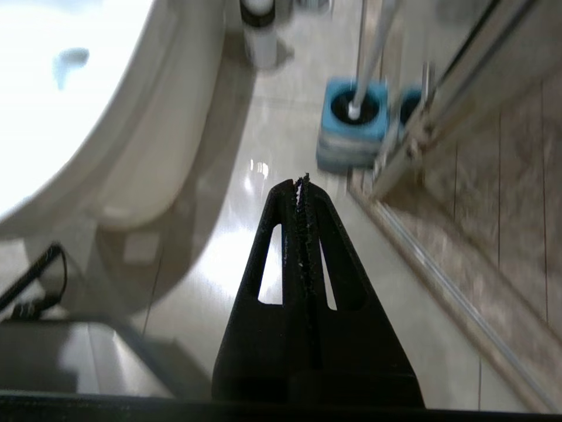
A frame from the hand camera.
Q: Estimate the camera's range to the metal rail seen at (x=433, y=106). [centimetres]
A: ~38.4 centimetres
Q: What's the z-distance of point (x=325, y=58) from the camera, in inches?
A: ~30.4 inches
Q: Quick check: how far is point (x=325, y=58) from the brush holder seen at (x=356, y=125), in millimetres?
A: ~272 millimetres
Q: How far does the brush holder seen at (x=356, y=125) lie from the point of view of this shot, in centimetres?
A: ~57.0 centimetres
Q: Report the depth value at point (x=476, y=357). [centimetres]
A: ~61.1 centimetres
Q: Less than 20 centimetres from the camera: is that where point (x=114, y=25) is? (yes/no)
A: No
